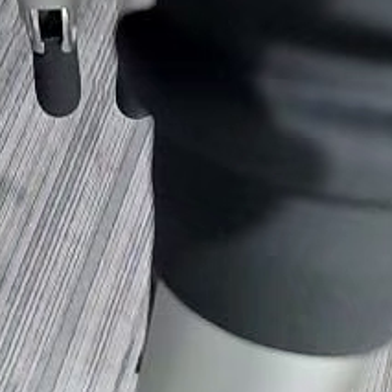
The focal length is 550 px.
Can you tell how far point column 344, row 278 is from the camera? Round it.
About 8 cm.
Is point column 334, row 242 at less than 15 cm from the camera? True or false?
True.
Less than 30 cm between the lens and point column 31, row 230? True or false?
False.
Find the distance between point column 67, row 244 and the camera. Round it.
About 68 cm.
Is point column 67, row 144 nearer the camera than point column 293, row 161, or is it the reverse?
Point column 293, row 161.
